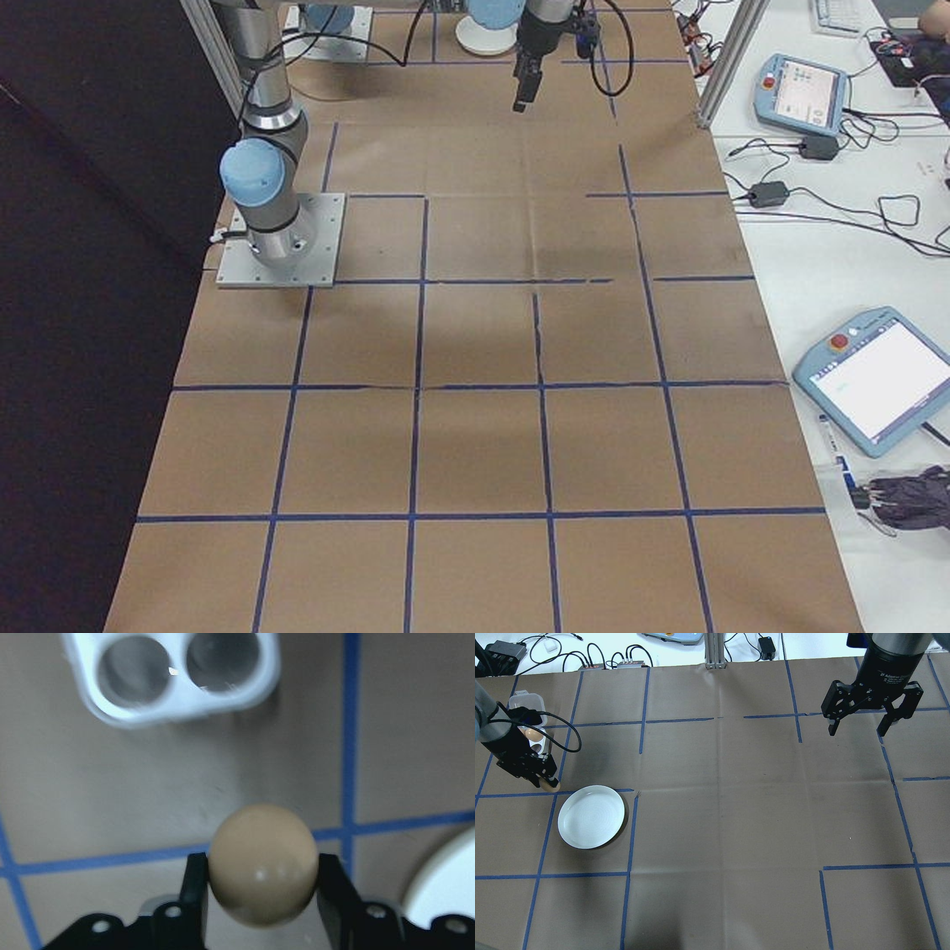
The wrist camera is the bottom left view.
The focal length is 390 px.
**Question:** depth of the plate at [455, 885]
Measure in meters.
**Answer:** around 0.308 meters

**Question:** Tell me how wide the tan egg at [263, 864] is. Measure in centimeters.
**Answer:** around 3.9 centimeters

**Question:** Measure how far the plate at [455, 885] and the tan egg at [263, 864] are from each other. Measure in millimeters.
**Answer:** around 256 millimeters

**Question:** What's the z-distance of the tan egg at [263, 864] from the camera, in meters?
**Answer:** around 0.130 meters

